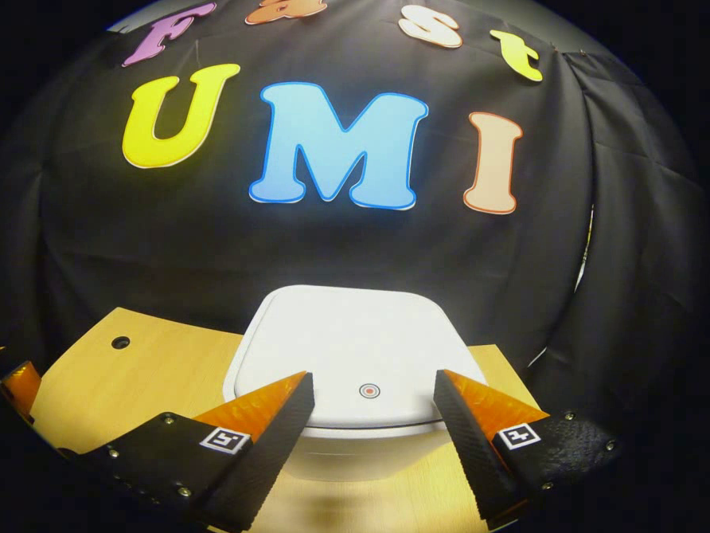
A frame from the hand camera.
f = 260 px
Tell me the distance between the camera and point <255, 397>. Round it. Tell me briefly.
Somewhere near 11cm.
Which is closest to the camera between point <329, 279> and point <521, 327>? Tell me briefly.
Looks like point <329, 279>.
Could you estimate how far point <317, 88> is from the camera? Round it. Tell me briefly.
About 38cm from the camera.
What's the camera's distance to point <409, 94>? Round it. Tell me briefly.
Roughly 41cm from the viewpoint.
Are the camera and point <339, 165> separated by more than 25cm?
yes
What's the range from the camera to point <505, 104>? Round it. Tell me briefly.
43cm.
